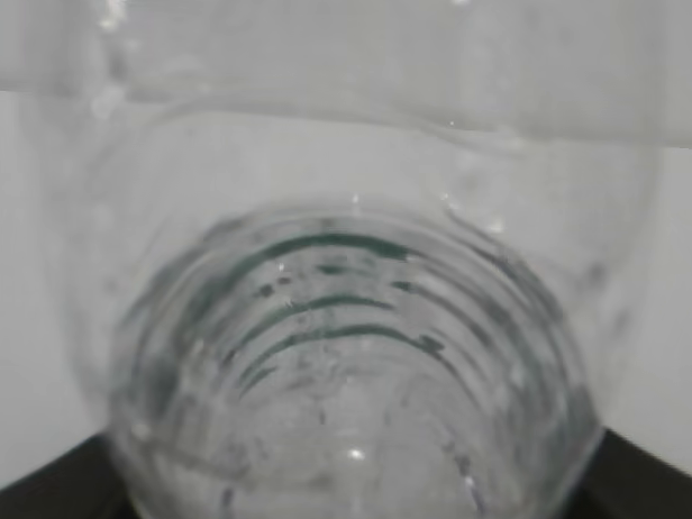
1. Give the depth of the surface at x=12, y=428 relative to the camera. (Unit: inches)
8.4
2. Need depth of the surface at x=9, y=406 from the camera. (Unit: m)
0.220
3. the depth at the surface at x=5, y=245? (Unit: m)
0.297
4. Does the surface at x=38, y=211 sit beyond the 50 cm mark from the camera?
No.
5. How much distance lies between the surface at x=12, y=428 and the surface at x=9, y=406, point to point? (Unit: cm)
1.2
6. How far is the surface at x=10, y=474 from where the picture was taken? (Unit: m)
0.198
